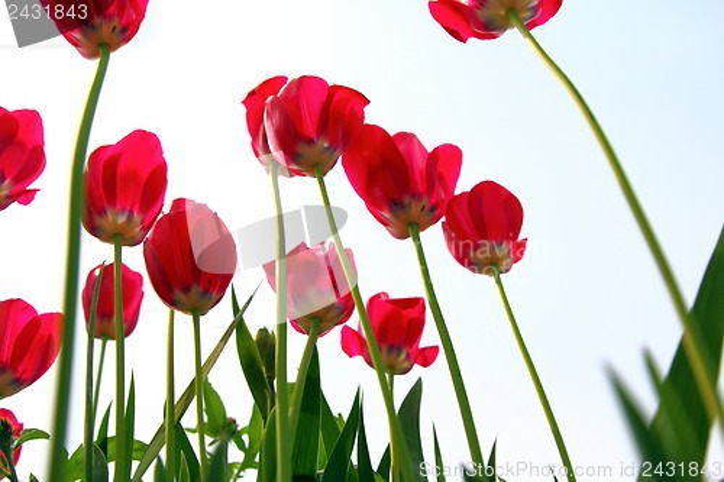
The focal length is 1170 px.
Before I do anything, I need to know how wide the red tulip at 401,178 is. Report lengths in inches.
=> 2.7 in wide.
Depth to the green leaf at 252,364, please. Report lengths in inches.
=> Depth: 29.6 in.
